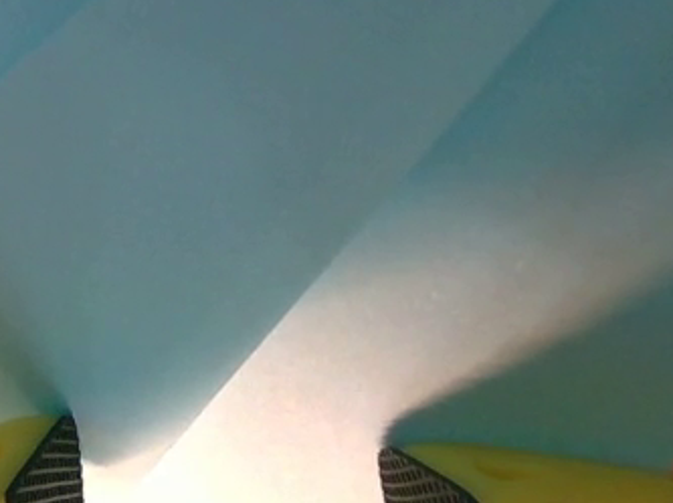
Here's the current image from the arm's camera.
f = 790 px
- Would you say the end effector should go up or down, in its camera view, to point directly at the paper near (275, 71)?
- Up
- Find the depth of the paper near (275, 71). Report lengths in millimeters. No need to be exact.
- ~68 millimetres
- The paper near (275, 71) sideways from the fingers: how far in millimeters? No need to be exact.
- Right: 2 millimetres
